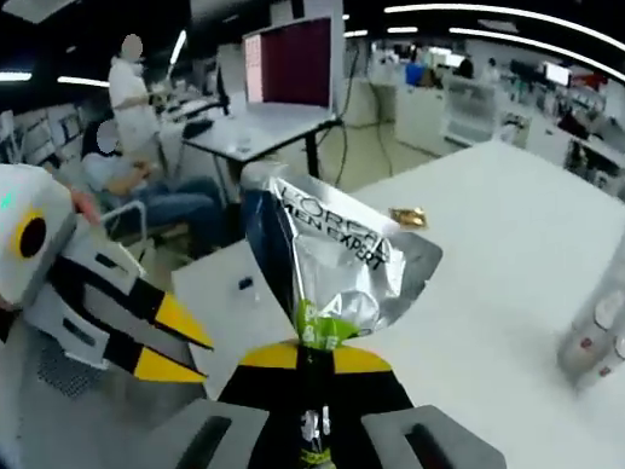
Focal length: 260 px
Between the spot at (468, 200) and the spot at (133, 123), what's closest to the camera? spot at (468, 200)
Between the spot at (406, 204) and the spot at (137, 192), what's closest to the camera? spot at (406, 204)
Between the spot at (335, 175) and the spot at (127, 236), what's closest to the camera? spot at (127, 236)
What depth does the camera see the spot at (306, 229) at (mm)? Just the number. 106
The spot at (137, 192) to the spot at (306, 229), how far (mm)? Just the number. 1316
